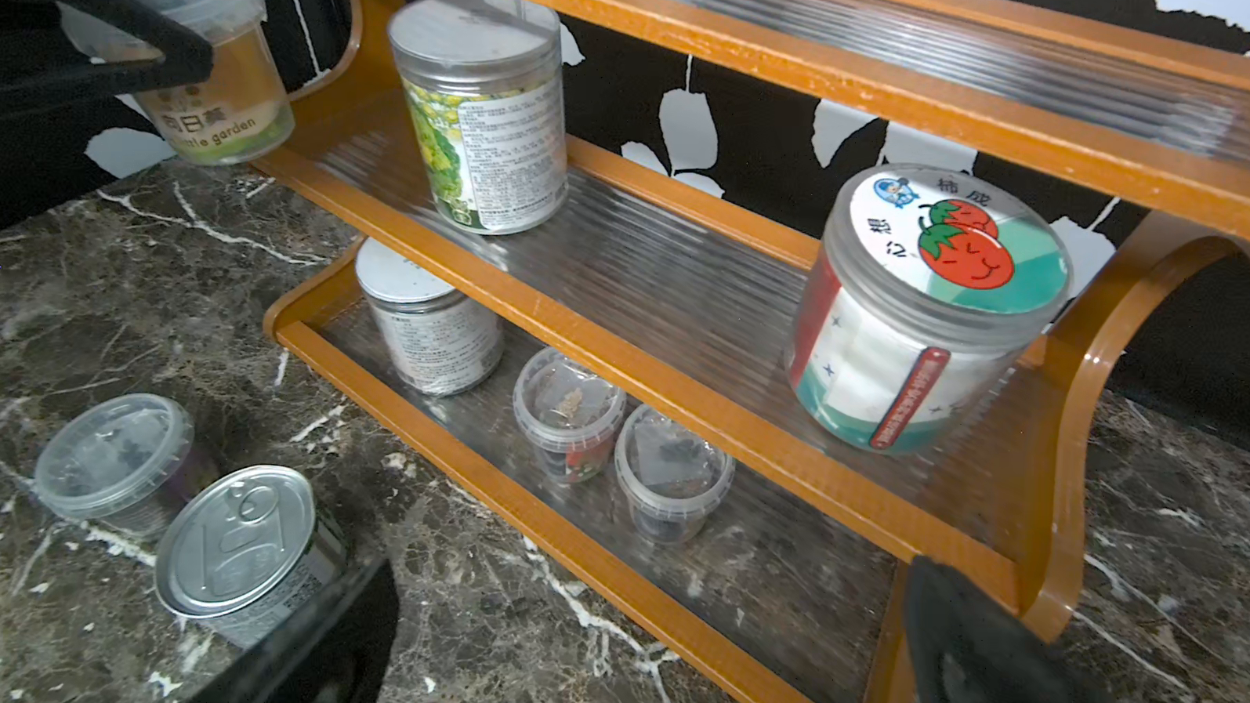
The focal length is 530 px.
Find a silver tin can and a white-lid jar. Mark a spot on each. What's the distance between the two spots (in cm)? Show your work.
Silver tin can: pixel (249, 549), depth ≈ 28.1 cm
White-lid jar: pixel (442, 334), depth ≈ 35.3 cm
Difference across the image ≈ 12.7 cm
Depth difference = 35.3 − 28.1 = 7.2 cm
Total distance = √(difference across the image² + depth difference²) = √(12.7² + 7.2²) = 14.6 cm
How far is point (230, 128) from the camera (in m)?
0.243
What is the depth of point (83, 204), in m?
0.542
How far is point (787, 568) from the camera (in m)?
0.343
